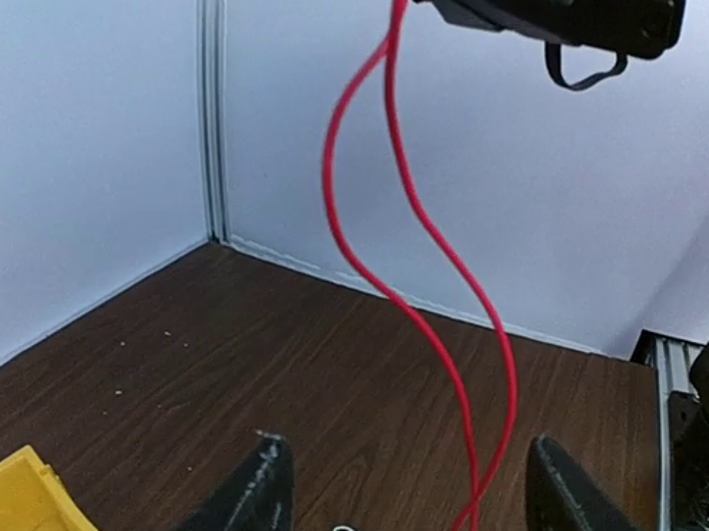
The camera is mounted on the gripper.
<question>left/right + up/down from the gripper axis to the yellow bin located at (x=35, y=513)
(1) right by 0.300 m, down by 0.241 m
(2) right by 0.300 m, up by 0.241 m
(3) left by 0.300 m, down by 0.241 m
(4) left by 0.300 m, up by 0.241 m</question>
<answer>3</answer>
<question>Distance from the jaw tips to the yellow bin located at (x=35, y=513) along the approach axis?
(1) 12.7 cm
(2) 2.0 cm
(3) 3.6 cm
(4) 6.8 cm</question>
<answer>4</answer>
